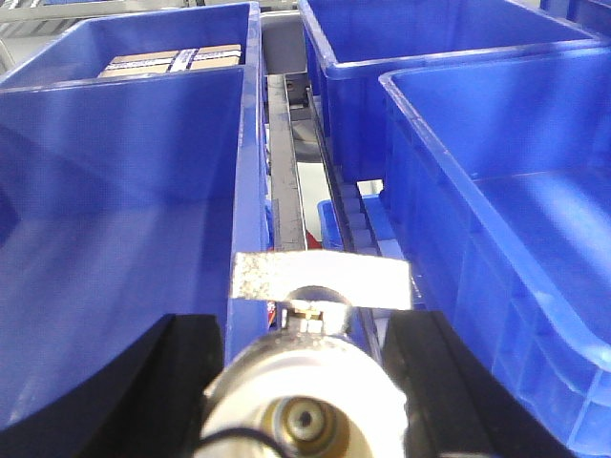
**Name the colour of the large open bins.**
Blue.

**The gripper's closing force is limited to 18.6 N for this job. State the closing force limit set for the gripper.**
The closing force limit is 18.6 N.

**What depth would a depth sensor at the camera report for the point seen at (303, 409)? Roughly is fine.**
~10 cm.

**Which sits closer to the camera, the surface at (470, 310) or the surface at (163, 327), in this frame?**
The surface at (163, 327).

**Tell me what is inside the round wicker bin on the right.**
The bin there is a smooth, straight-sided one, not round wicker.

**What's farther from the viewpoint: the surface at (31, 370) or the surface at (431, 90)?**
The surface at (431, 90).

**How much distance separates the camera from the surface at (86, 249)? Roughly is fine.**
~55 cm.

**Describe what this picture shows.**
A gripper with a blurry metallic and white tip is held above several open, straight-sided bins separated by narrow gaps.

